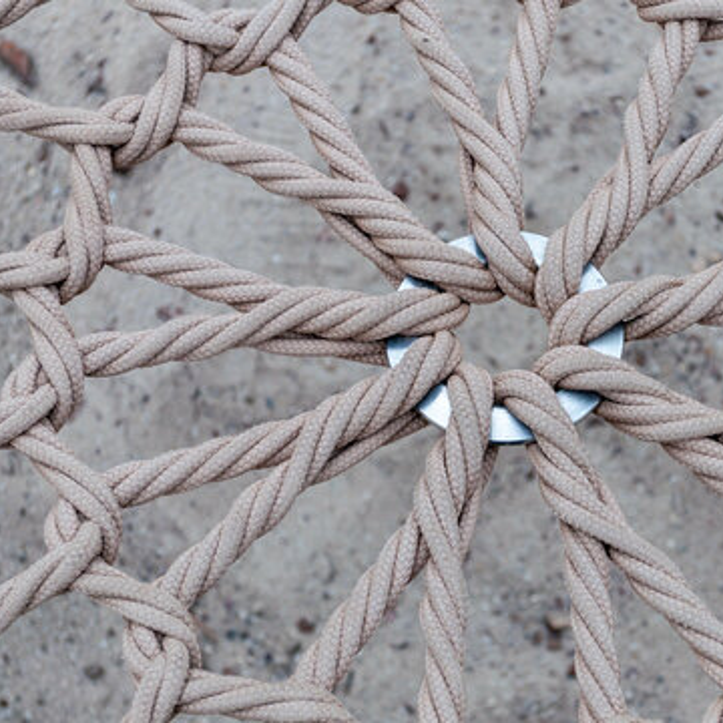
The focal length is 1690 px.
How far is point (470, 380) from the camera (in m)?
0.853
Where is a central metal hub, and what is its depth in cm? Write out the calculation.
Location: (499, 412)
Opposite edges: (420, 402), (621, 324)
Size in the image = sqrt((621 - 420)^2 + (402 - 324)^2) = 216 px
Real size: about 11.0 cm
Depth = focal length * real size / size in the image = 1690 * 11.0 / 216 = 86.1 cm
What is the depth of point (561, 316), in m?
0.856
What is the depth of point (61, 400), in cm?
84.3
